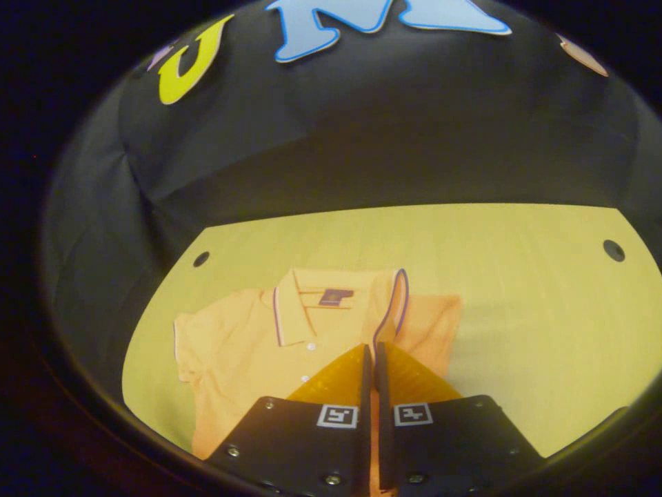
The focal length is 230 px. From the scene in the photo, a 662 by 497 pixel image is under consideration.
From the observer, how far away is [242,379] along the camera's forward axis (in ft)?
0.716

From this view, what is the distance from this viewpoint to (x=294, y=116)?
313 millimetres

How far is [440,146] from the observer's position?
293mm

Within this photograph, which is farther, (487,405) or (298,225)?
(298,225)

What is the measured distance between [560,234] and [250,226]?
680 millimetres

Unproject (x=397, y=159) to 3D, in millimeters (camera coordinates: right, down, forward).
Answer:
(107, -174, 338)

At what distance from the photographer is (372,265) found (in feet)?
1.052

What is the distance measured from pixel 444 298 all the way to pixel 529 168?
321mm

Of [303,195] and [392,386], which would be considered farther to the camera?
[303,195]

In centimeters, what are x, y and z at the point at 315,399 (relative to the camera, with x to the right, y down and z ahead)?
(-1.1, 7.4, 7.6)

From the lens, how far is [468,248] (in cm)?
28.4

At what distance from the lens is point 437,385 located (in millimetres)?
77

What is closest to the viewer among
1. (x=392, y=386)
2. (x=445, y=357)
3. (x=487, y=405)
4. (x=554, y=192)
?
(x=487, y=405)

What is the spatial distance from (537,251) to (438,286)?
0.608 feet

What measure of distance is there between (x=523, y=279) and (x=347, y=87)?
408 millimetres

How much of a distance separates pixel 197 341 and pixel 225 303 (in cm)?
9.2

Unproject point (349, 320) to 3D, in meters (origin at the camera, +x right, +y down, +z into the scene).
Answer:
(0.019, 0.097, 0.250)

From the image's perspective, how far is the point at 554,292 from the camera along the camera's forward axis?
17.2 centimetres

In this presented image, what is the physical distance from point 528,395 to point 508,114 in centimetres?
43.4

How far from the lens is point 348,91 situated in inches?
10.14

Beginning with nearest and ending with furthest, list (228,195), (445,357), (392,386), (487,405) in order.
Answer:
(487,405), (392,386), (445,357), (228,195)

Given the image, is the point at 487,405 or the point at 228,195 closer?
the point at 487,405

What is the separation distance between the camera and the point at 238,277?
1.290ft
